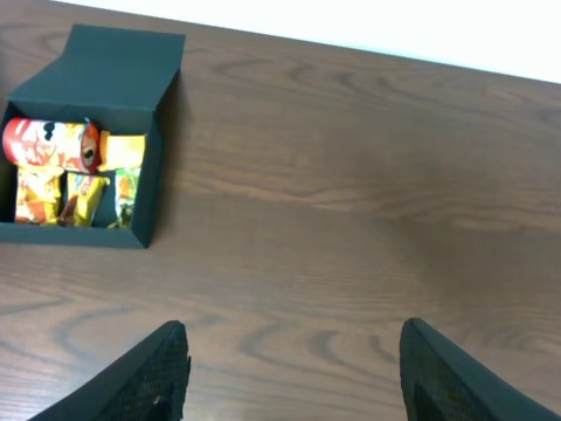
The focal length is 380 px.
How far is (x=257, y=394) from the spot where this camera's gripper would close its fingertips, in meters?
0.430

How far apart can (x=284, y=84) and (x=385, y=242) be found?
331mm

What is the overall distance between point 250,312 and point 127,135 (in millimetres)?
323

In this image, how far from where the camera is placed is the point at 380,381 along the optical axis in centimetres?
49.4

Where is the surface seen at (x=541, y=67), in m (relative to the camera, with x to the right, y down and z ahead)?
(0.512, -0.281, 0.724)

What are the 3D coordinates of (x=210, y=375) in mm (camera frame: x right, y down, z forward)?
(-88, 209, 480)

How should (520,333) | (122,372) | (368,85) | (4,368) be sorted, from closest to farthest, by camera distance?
(122,372)
(4,368)
(520,333)
(368,85)

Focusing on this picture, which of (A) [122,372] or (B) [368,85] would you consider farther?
(B) [368,85]

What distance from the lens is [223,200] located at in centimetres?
57.8

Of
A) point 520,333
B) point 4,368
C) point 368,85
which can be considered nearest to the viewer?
point 4,368

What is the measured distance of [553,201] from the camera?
2.079 ft

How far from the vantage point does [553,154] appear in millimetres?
673

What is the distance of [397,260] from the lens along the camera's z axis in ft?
1.853

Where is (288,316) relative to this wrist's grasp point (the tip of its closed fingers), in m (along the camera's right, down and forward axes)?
(0.009, 0.110, 0.423)

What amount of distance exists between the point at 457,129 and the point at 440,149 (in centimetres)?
6.2

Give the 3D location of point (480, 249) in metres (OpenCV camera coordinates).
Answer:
(0.314, 0.061, 0.585)

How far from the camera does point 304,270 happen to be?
54.6cm

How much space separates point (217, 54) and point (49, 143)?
331 millimetres

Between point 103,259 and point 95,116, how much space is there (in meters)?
0.203

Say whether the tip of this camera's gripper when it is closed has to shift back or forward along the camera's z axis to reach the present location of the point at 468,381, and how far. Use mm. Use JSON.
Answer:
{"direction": "back", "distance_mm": 33}

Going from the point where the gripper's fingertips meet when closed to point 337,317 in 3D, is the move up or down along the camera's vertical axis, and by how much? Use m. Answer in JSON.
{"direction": "down", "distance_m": 0.113}

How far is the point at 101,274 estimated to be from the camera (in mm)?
518

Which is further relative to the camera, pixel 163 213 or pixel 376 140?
pixel 376 140

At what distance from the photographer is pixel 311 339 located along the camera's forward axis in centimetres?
50.9

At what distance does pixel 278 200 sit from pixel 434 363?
51.6 centimetres

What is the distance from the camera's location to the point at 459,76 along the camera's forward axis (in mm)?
729
